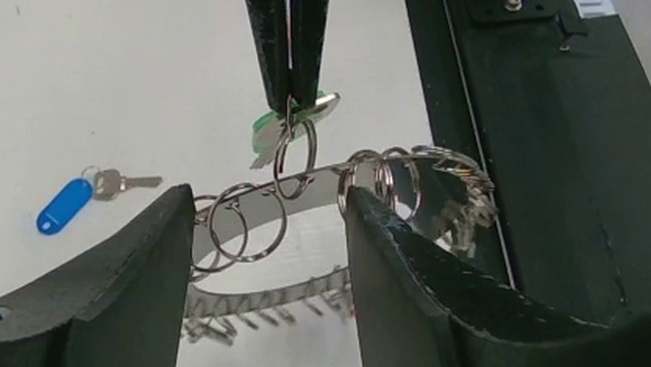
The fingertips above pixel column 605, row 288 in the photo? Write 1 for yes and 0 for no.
1.
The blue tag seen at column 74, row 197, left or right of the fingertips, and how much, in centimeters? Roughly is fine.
I'd say 14 centimeters to the left.
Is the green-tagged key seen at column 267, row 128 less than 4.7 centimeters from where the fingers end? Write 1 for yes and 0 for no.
1
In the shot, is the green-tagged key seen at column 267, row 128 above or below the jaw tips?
In the shot, the green-tagged key seen at column 267, row 128 is above the jaw tips.
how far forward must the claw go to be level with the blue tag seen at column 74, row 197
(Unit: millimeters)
About 164 millimeters, forward only.
